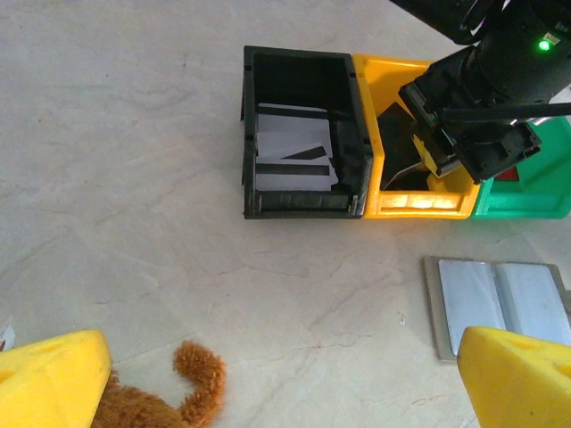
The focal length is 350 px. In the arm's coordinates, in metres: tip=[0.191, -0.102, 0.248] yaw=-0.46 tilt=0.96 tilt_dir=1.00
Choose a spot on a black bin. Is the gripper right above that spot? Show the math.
Black bin: at (303, 60)
Spot straight below the gripper: (238, 385)
Error right in the picture ≈ 0.049 m
Error up in the picture ≈ 0.312 m
Picture right, in the arm's axes = (cos(yaw), sin(yaw)) = (cos(-0.46), sin(-0.46)) = (0.896, -0.444)
Picture up, in the arm's axes = (-sin(yaw), cos(yaw)) = (0.444, 0.896)
Move = error right × picture right + error up × picture up = 0.049 × (0.896, -0.444) + 0.312 × (0.444, 0.896) = (0.182, 0.258) m
Goal = tip + move = (0.191, -0.102) + (0.182, 0.258) = (0.373, 0.156) m
Distance to move = √(0.182² + 0.258²) = 0.316 m
Lined up (within 0.02 m)? 0.316 ≥ 0.02, so no
